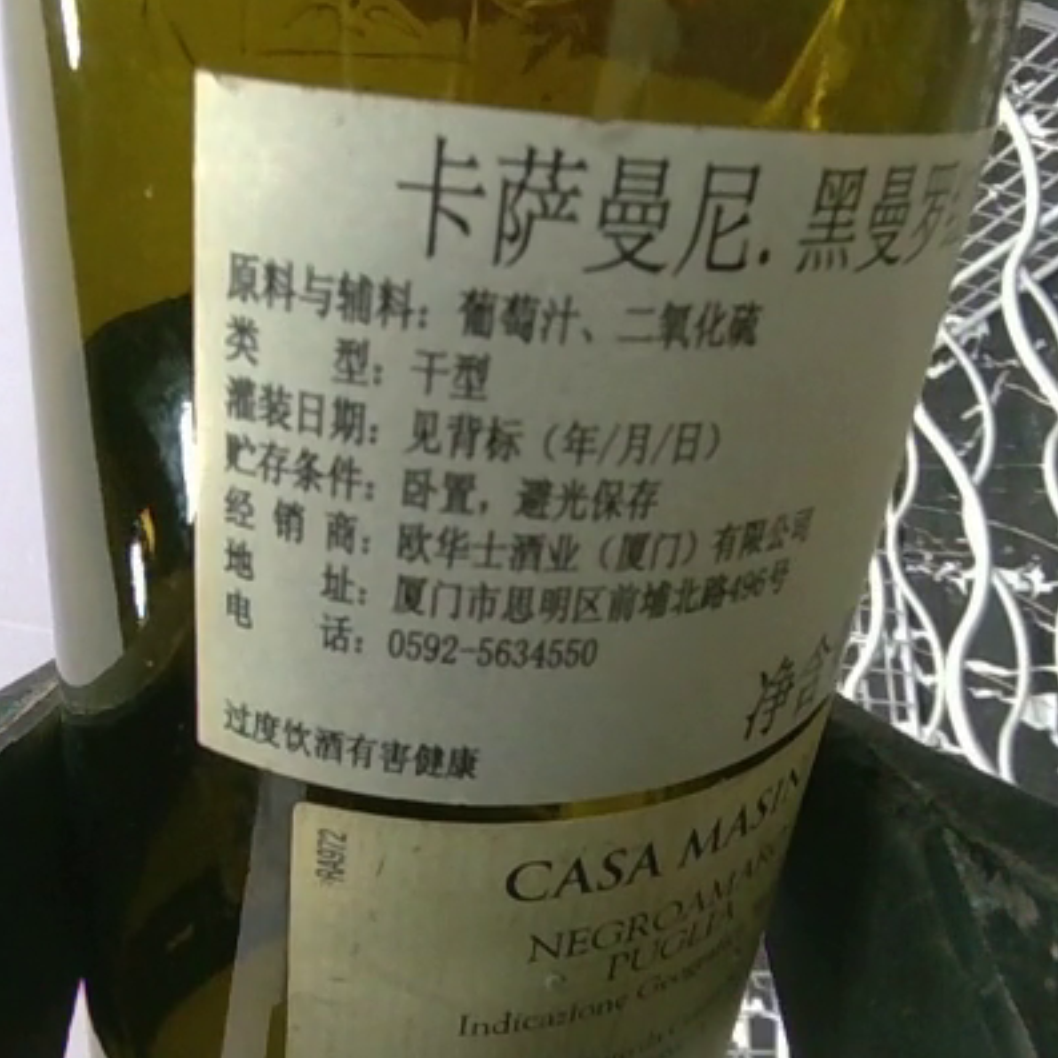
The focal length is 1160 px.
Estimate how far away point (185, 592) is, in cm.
7.7
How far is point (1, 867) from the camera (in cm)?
10.6
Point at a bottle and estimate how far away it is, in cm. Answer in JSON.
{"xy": [502, 163], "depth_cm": 6.1}
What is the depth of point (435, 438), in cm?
6.6
